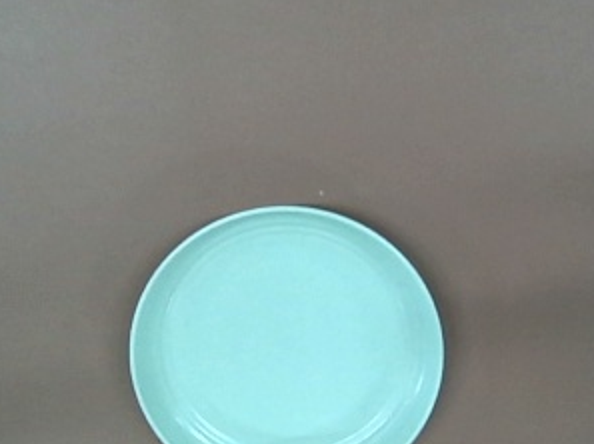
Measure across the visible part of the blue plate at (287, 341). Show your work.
True span ≈ 19.6 cm
Edge pixels: (131, 353), (443, 353)
Span in the image = 443 − 131 = 312 px
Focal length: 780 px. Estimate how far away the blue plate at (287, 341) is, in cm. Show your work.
Distance from the camera = focal length × true span / span in the image = 780 × 19.6 / 312 = 49.0 cm
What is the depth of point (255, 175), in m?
0.482
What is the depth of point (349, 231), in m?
0.472
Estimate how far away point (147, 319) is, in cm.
48.4
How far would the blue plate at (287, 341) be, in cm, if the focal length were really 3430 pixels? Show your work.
Distance from the camera = focal length × true span / span in the image = 3430 × 19.6 / 312 = 215.5 cm
